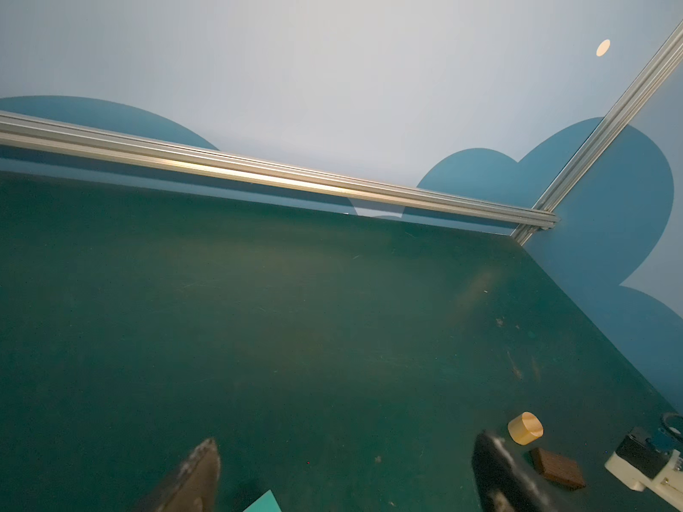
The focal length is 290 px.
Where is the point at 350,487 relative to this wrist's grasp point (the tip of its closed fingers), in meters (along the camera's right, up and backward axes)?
(0.009, -0.159, -0.181)

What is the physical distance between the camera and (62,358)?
0.904ft

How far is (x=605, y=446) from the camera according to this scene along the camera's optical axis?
0.409 m

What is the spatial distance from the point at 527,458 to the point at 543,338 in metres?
0.263

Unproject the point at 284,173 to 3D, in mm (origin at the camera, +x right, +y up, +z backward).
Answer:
(-96, 126, -497)

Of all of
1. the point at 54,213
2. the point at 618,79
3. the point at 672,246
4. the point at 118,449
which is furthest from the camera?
the point at 618,79

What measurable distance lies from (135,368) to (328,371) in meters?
0.208

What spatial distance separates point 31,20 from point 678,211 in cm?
106.2

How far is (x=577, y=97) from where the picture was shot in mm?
649

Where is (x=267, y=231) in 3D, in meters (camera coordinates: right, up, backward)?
(-0.129, 0.036, -0.506)

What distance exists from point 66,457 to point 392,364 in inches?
13.48

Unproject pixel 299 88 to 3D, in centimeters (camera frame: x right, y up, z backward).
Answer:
(-6.7, 24.6, -48.1)

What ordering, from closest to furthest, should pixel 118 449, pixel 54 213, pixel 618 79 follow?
pixel 118 449 → pixel 54 213 → pixel 618 79

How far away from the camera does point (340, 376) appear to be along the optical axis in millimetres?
353

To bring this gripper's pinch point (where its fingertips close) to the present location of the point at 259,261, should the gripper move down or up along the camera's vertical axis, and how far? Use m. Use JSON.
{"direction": "up", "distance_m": 0.049}

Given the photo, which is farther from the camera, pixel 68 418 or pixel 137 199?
pixel 137 199

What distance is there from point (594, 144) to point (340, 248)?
2.244 ft

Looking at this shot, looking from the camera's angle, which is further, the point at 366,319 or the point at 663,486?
the point at 366,319

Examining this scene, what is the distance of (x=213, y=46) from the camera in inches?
16.42

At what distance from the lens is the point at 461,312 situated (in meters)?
0.525

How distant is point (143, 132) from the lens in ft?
1.461

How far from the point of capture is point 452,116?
59.0 cm

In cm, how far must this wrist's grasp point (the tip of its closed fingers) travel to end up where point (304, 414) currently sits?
24.6

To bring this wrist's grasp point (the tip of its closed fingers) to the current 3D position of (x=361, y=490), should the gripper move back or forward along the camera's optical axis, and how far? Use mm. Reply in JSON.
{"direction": "forward", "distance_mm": 182}

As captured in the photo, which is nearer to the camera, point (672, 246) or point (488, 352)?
point (488, 352)

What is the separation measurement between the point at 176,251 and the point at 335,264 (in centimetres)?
24.3

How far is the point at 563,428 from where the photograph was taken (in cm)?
40.9
